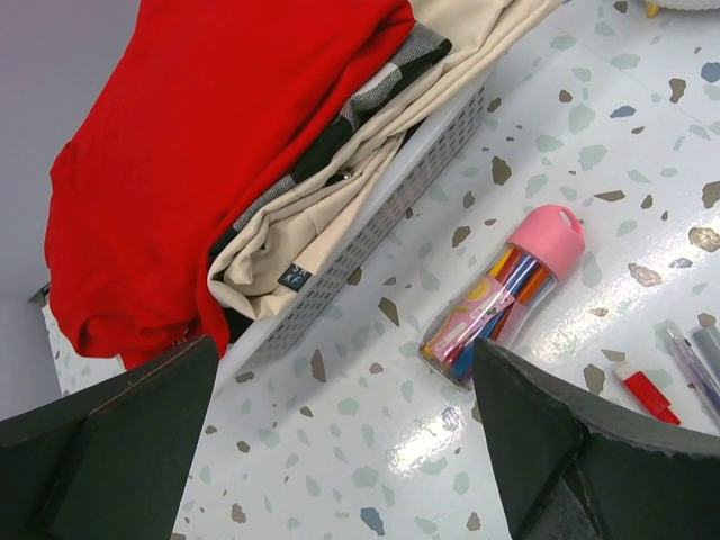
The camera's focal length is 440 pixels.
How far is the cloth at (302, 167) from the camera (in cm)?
24.0
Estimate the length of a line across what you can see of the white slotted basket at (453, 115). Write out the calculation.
Physical size ≈ 24.3 cm
Opposite edges: (250, 359), (484, 86)
Size in pixels = √((484 − 250)² + (359 − 86)²) = 360 px
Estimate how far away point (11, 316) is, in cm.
52.7
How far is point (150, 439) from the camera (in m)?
0.100
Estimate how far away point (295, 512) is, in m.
0.328
